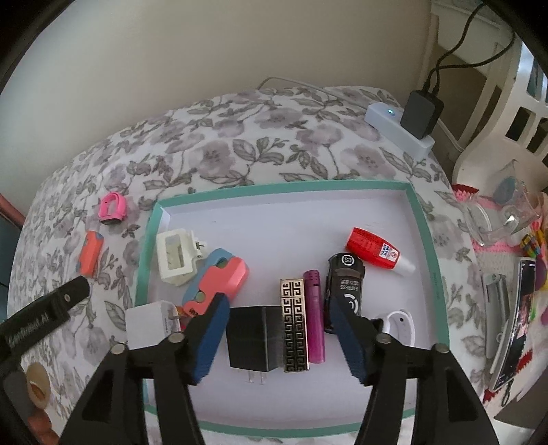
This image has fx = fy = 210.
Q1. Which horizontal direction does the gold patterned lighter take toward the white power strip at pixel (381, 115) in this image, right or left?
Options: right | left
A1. right

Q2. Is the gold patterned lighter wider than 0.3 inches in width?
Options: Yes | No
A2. Yes

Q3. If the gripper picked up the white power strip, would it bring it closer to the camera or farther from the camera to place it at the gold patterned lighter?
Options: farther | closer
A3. closer

